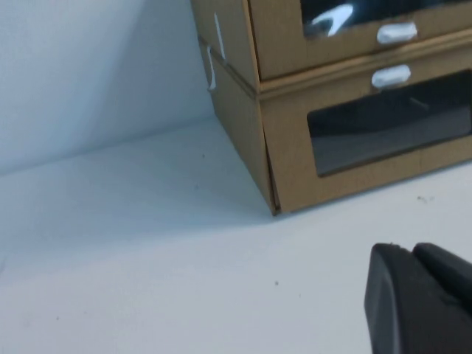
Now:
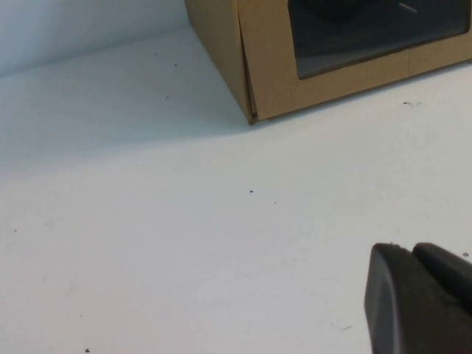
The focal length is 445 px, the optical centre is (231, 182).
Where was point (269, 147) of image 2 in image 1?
[292, 239]
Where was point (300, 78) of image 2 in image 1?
[319, 176]
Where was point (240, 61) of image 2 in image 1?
[264, 162]
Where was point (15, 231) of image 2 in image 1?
[58, 320]
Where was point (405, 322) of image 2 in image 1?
on the gripper
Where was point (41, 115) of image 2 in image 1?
[82, 203]
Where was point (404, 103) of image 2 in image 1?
[418, 198]
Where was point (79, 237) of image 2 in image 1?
[116, 328]
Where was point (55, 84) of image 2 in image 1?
[94, 172]
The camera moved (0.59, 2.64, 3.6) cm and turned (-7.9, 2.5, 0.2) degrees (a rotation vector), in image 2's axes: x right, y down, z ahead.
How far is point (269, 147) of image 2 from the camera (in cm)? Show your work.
In image 1: (292, 239)
Lens distortion: small
Corrected for the turn = (292, 239) rotated by (7.9, -2.5, -0.2) degrees = (272, 177)
Parallax in y = 177 - 147 = 30 px
Pixels from centre = 177 - 182 = -5 px
Depth = (focal length × move down - pixels from centre × move ahead) / parallax = (445 × 2.64 - (-5) × 3.6) / 30 = (1174.8 - (-18)) / 30 = 1192.8 / 30 = 39.8 cm
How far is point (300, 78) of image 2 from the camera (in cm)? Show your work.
In image 1: (319, 176)
Lens distortion: small
Corrected for the turn = (319, 176) rotated by (7.9, -2.5, -0.2) degrees = (300, 114)
Parallax in y = 114 - 78 = 36 px
Pixels from centre = 114 - 182 = -68 px
Depth = (focal length × move down - pixels from centre × move ahead) / parallax = (445 × 2.64 - (-68) × 3.6) / 36 = (1174.8 - (-244.8)) / 36 = 1419.6 / 36 = 39.4 cm
